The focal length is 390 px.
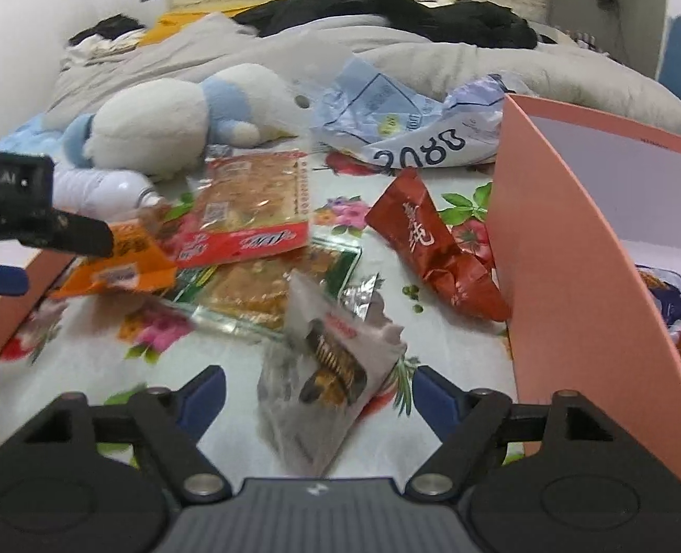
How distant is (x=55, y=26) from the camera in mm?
1146

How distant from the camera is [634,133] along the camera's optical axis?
237mm

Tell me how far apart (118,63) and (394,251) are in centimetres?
93.7

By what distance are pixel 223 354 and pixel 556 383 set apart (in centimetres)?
18.3

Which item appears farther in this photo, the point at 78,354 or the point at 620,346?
the point at 78,354

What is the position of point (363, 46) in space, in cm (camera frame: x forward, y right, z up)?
(51.9, 3.9, 35.0)

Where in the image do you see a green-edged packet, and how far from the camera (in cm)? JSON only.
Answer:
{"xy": [271, 286], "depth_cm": 25.0}

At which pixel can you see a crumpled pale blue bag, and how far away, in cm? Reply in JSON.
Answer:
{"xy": [408, 119], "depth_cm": 40.6}

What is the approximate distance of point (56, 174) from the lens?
0.318 m

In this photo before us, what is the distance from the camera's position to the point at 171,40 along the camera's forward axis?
0.798 metres

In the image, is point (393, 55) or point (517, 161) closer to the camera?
point (517, 161)

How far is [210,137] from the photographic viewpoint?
37.1 cm

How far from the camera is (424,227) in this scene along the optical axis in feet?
0.842

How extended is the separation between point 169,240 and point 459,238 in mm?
244

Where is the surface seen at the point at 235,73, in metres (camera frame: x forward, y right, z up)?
(0.379, -0.113, 0.226)

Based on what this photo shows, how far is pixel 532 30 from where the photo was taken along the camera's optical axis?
2.148 feet

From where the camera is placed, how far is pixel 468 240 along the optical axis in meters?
0.305

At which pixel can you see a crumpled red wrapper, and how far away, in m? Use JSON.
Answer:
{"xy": [434, 249], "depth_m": 0.252}

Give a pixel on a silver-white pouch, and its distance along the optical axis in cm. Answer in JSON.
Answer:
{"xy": [332, 370], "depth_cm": 17.1}

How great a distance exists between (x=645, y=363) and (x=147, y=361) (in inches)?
9.87
